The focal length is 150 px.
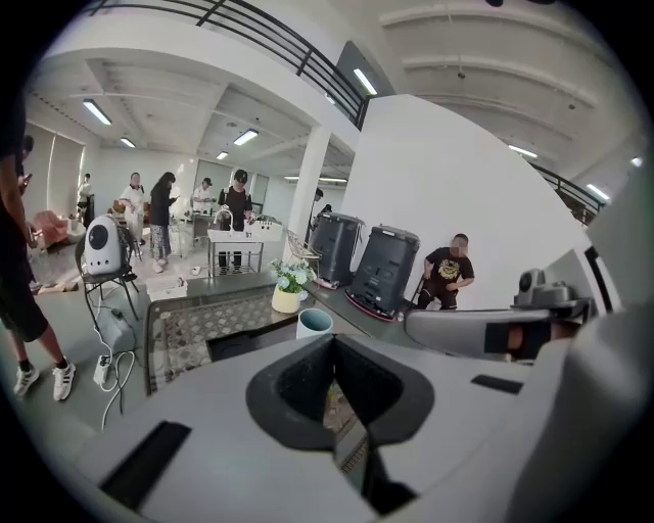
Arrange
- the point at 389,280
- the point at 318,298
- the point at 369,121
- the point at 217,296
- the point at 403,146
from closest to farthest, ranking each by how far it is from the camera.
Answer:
the point at 217,296 → the point at 318,298 → the point at 389,280 → the point at 403,146 → the point at 369,121

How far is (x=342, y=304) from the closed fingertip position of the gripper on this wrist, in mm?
1829

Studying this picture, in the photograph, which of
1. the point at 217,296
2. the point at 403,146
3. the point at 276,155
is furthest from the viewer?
the point at 276,155

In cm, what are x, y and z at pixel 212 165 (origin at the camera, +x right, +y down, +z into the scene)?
(-410.1, -334.0, 415.4)

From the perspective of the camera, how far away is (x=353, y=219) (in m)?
2.118

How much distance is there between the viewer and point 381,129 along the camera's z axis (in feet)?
7.406

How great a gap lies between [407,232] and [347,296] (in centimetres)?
106.9

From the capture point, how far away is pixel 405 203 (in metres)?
2.196

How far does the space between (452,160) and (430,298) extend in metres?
2.030

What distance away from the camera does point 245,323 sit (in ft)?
1.393

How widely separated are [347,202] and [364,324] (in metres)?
2.183

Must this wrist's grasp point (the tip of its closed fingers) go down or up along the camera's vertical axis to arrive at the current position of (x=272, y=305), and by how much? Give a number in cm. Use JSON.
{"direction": "down", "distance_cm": 10.8}

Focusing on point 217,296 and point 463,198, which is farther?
point 463,198

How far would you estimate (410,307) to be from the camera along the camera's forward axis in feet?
6.884

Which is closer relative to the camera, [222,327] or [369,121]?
[222,327]

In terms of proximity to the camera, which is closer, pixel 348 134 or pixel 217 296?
pixel 217 296

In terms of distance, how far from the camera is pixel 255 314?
477 millimetres

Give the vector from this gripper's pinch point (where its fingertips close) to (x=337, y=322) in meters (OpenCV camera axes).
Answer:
(0.026, 0.178, 0.444)

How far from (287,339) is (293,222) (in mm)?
2142

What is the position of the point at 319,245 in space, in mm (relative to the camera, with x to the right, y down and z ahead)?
(-137, -220, 2235)

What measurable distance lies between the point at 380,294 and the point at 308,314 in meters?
1.508

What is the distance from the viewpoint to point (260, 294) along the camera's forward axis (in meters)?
0.576

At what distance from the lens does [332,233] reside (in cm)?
208.2

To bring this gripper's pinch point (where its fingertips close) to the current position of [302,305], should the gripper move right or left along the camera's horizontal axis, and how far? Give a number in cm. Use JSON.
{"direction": "left", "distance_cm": 11.1}

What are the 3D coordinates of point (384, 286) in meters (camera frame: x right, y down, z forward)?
(0.632, 0.292, 1.671)

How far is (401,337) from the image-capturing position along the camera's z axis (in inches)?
59.25

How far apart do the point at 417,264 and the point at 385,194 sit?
48.84 inches
